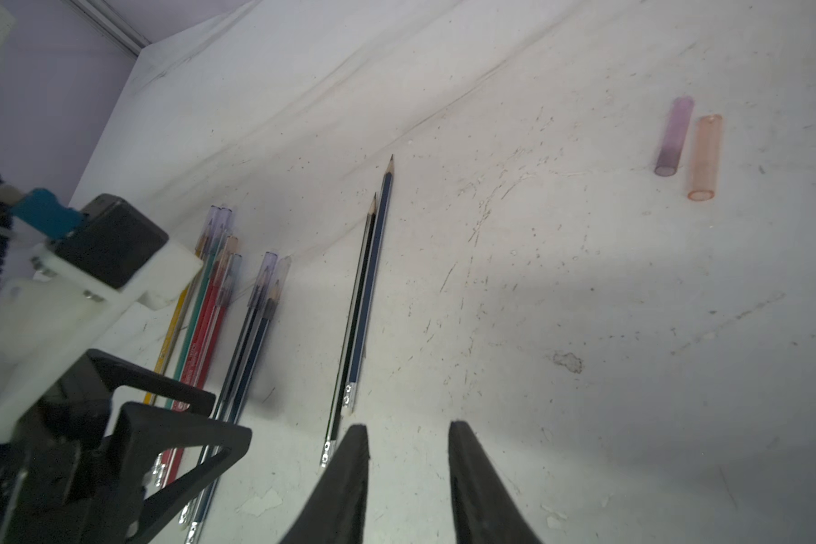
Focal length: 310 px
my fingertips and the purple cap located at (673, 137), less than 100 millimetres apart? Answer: no
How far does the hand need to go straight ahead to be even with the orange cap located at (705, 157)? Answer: 116 millimetres
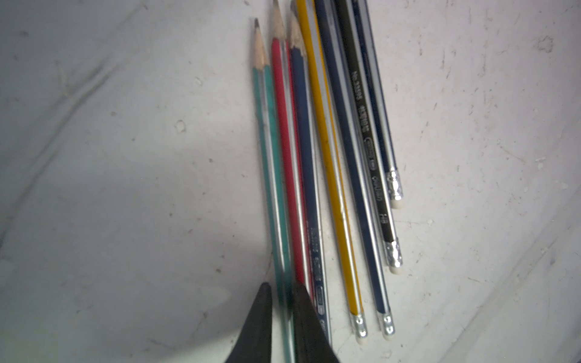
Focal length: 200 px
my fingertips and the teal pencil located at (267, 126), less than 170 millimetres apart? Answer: yes
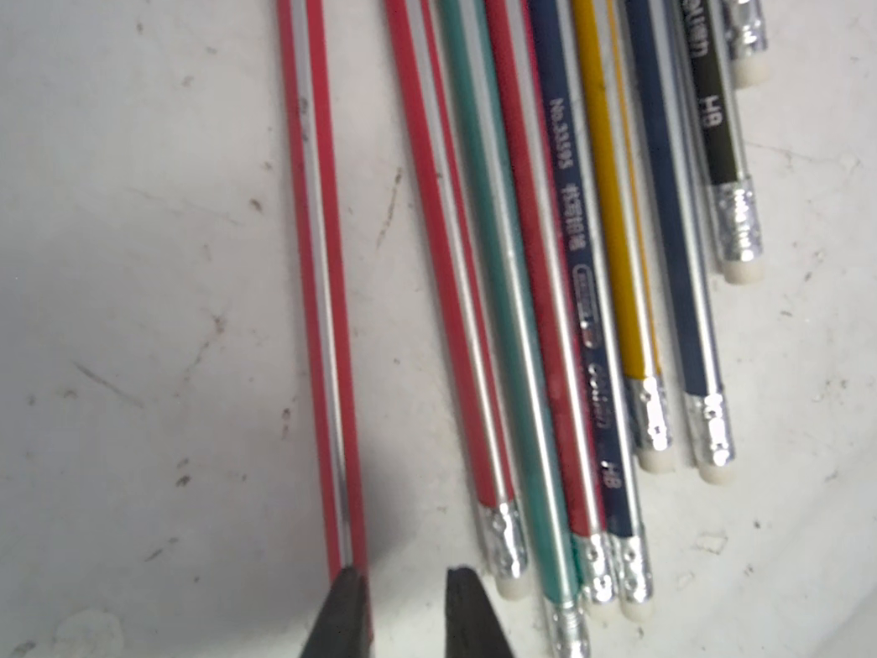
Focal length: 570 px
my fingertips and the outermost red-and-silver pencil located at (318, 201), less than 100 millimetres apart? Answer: yes
